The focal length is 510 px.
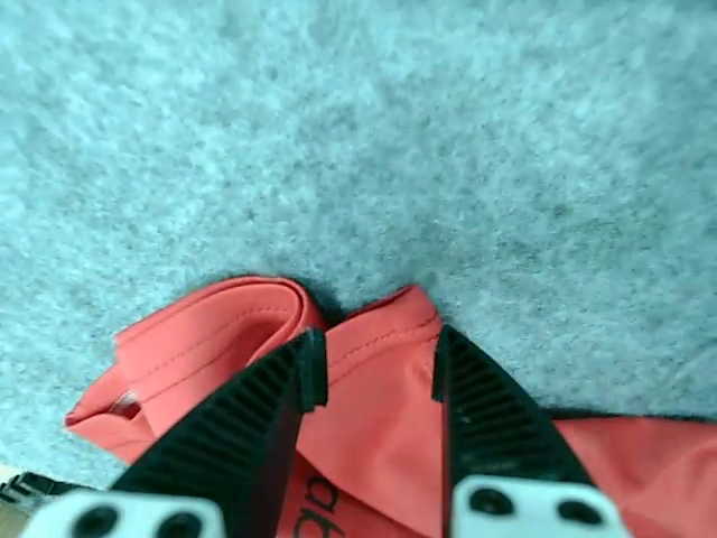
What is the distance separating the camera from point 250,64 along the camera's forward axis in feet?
0.373

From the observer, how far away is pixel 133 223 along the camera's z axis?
0.479ft

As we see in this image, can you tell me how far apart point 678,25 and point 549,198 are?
0.150ft

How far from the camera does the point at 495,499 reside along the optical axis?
0.250ft

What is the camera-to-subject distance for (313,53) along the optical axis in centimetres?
11.1

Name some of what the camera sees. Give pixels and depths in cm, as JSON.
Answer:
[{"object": "red shirt", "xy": [225, 331], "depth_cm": 16.0}]

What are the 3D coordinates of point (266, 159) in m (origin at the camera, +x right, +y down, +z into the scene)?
(-0.020, -0.026, 0.129)

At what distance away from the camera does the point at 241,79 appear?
116 millimetres

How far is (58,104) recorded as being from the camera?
123mm

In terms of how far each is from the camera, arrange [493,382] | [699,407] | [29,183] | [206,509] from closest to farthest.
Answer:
[206,509]
[493,382]
[29,183]
[699,407]

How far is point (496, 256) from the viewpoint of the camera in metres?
0.145

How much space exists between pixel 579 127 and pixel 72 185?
0.130 m

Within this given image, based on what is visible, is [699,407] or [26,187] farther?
[699,407]

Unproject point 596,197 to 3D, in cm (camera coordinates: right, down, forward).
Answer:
(6.4, -1.6, 13.1)

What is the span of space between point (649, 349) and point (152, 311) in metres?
0.163

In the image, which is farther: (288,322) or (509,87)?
(288,322)

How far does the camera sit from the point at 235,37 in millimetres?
110

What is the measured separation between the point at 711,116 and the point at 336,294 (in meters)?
0.105
